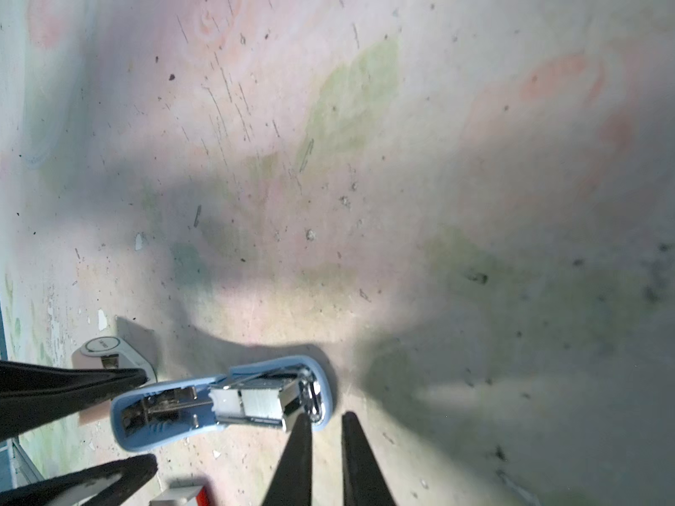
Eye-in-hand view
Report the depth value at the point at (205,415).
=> Approximately 12.6 centimeters
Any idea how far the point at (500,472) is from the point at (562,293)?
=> Approximately 5.2 centimeters
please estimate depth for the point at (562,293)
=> Approximately 7.5 centimeters
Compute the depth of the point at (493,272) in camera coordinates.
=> Approximately 8.3 centimeters
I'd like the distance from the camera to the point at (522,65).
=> Approximately 7.8 centimeters
